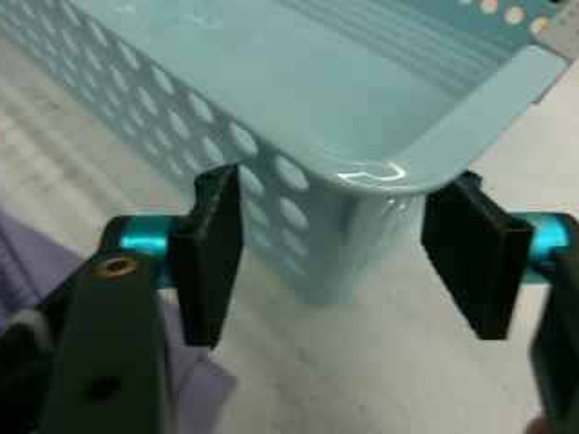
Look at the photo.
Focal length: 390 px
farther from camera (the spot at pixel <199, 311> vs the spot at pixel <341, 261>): The spot at pixel <341, 261>.
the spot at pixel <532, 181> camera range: 174 millimeters.
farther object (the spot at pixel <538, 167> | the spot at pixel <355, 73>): The spot at pixel <355, 73>.
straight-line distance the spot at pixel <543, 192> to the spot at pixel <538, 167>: 15 millimeters.
